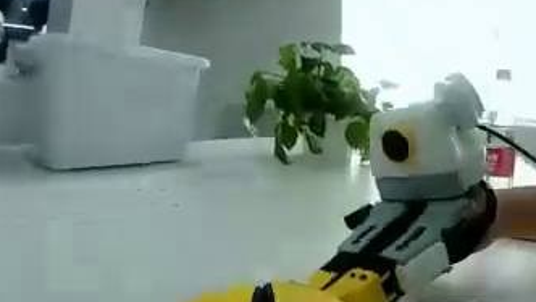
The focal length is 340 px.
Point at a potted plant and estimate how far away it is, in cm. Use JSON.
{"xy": [315, 94], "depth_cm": 83.5}
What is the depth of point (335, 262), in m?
0.202
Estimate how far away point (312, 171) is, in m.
0.744
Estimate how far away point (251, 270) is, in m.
0.265
